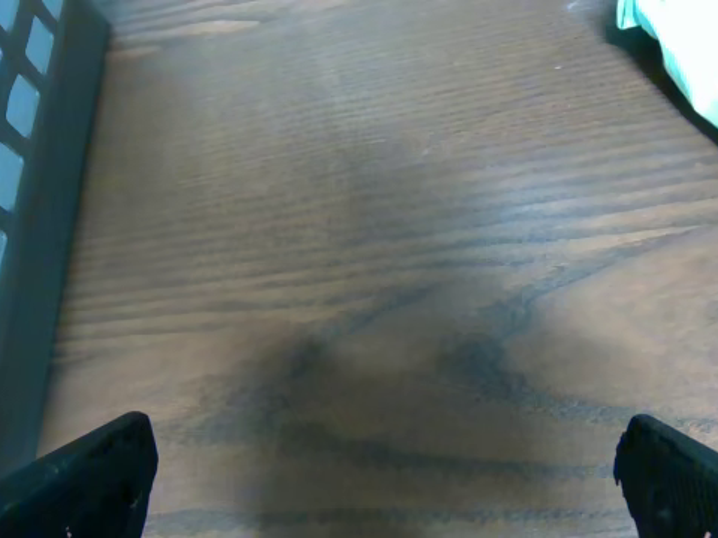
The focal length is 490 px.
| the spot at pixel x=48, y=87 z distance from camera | 232 mm. |
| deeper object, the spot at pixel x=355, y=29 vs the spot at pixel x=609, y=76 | The spot at pixel x=355, y=29. |
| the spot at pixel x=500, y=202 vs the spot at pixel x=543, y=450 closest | The spot at pixel x=543, y=450. |
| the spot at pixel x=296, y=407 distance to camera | 189 mm. |
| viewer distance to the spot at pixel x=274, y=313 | 207 mm. |
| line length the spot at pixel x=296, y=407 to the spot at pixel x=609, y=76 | 203 mm. |
